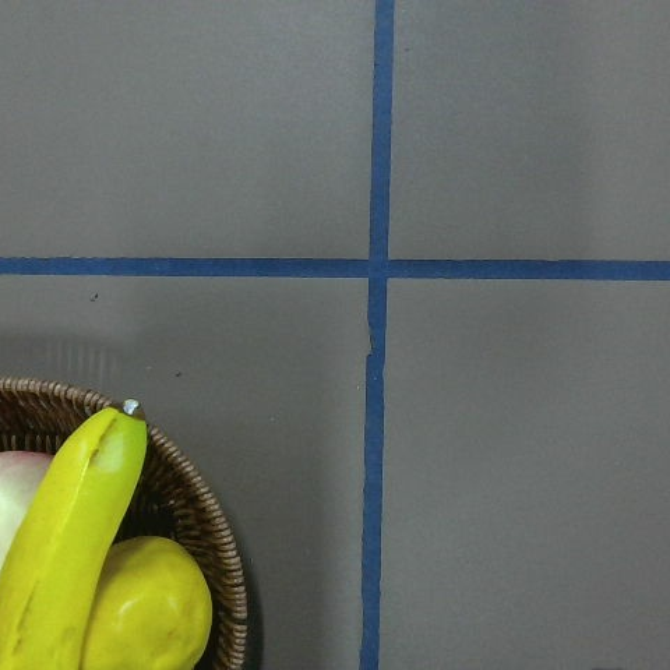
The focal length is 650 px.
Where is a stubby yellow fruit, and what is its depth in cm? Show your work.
Location: (151, 613)
Edge pixels: (94, 603), (211, 603)
Apparent span = 211 - 94 = 117 px
Physical span: about 5.3 cm
Depth = focal length * physical span / apparent span = 650 * 5.3 / 117 = 29.4 cm
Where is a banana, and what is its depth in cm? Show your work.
Location: (42, 596)
Edge pixels: (21, 525), (106, 552)
Apparent span = sqrt((106 - 21)^2 + (552 - 525)^2) = 89 px
Physical span: about 3.7 cm
Depth = focal length * physical span / apparent span = 650 * 3.7 / 89 = 27.0 cm
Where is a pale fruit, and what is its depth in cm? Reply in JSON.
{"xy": [3, 480], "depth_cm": 29.7}
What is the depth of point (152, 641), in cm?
28.1
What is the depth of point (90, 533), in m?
0.269
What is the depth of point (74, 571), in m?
0.263
